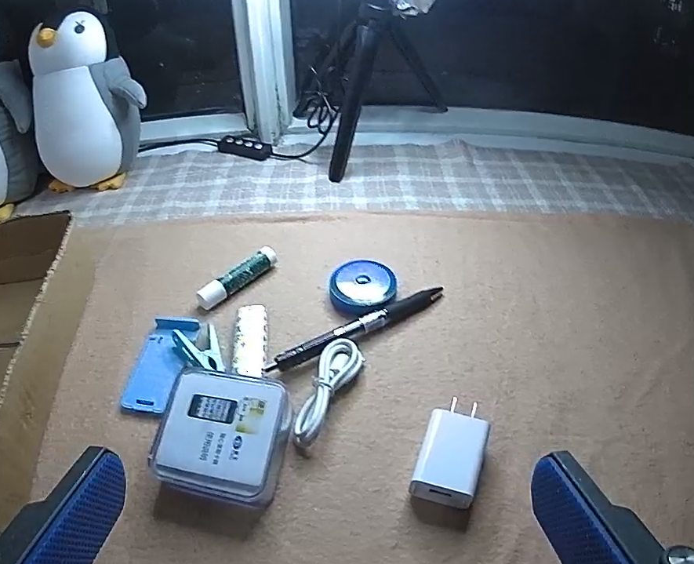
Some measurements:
**Question:** Of pixel x=405, y=385 and pixel x=348, y=203, which sits deeper in the scene?
**Answer:** pixel x=348, y=203

**Question:** Say the depth of pixel x=558, y=434.
**Answer:** approx. 27.2 centimeters

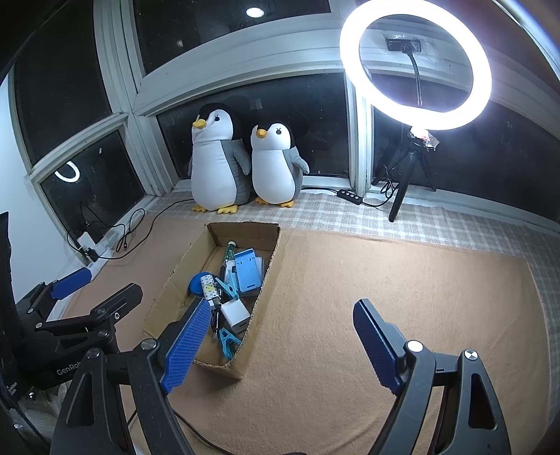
**Question:** Of pixel x=250, y=274 and pixel x=190, y=74, which sits deeper in the scene?
**Answer:** pixel x=190, y=74

**Question:** Say the depth of pixel x=423, y=254.
**Answer:** approx. 35.6 centimeters

